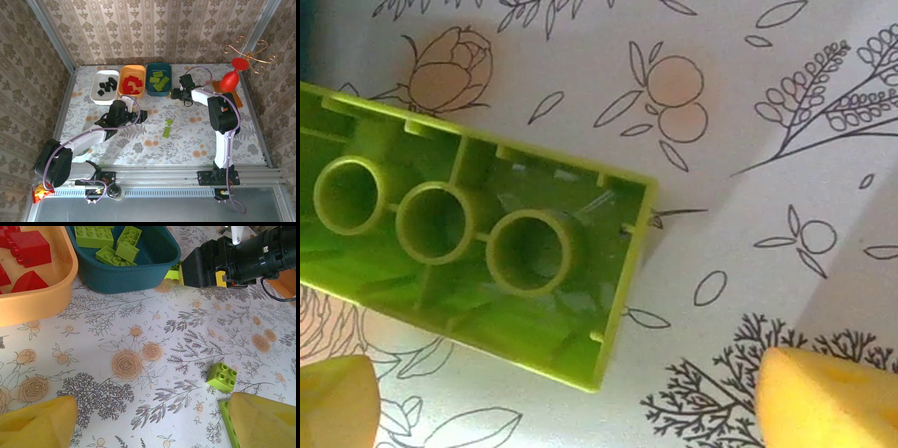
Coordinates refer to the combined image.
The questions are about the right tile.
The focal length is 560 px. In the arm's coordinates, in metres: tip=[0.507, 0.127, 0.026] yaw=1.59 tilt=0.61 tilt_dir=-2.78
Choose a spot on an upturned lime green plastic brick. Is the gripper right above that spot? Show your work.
Upturned lime green plastic brick: at (446, 234)
Where the gripper would land: (569, 380)
Gap right in the image ~ -0.025 m
Gap up in the image ~ 0.024 m
Image right, in the arm's axes = (cos(yaw), sin(yaw)) = (cos(1.59), sin(1.59)) = (-0.019, 1.000)
Image up, in the arm's axes = (-sin(yaw), cos(yaw)) = (-1.000, -0.019)
Move = gap right * image right + gap up * image up = -0.025 * (-0.019, 1.000) + 0.024 * (-1.000, -0.019) = (-0.024, -0.025) m
Goal = tip + move = (0.507, 0.127) + (-0.024, -0.025) = (0.483, 0.102) m
Distance to move = sqrt((-0.024)**2 + (-0.025)**2) = 0.035 m
Lined up (within 0.02 m)? 0.035 >= 0.02, so no
